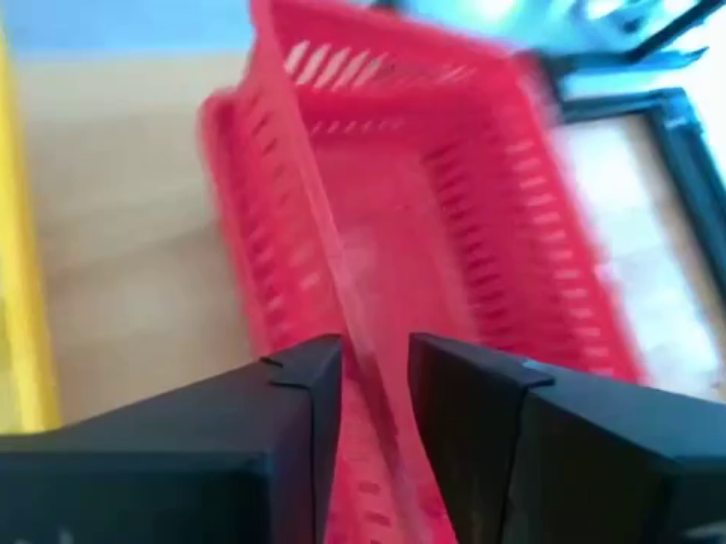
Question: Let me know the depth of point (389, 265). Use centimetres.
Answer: 22.1

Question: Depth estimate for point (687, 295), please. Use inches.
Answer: 21.8

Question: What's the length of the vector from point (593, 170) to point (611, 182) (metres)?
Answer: 0.027

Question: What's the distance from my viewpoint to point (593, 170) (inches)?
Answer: 21.1

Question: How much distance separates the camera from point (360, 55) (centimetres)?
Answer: 18.3

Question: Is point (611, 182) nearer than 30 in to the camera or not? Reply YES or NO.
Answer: YES

